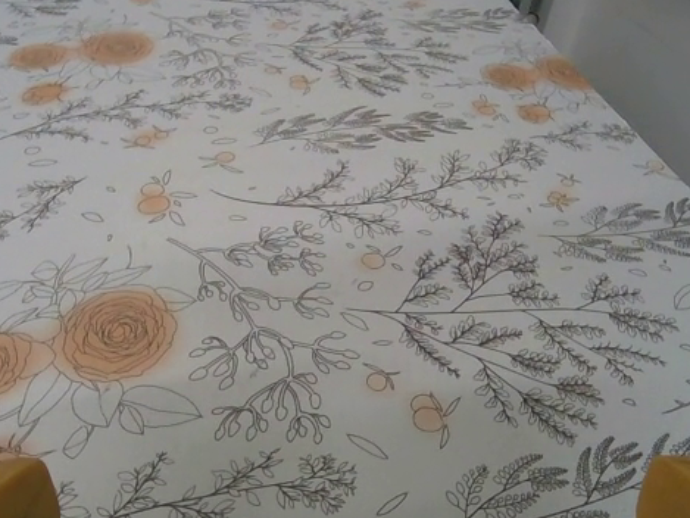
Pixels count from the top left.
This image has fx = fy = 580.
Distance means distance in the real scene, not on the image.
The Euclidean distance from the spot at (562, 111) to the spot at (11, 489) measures 30.9 cm.
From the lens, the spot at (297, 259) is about 22.7 cm away.
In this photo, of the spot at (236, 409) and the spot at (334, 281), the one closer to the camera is the spot at (236, 409).
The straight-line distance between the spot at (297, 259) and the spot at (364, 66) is 15.7 cm.
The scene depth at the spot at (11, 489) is 8.2 cm.
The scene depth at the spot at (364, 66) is 33.5 cm.
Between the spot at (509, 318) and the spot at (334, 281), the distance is 6.6 cm.
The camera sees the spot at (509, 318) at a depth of 21.3 cm.
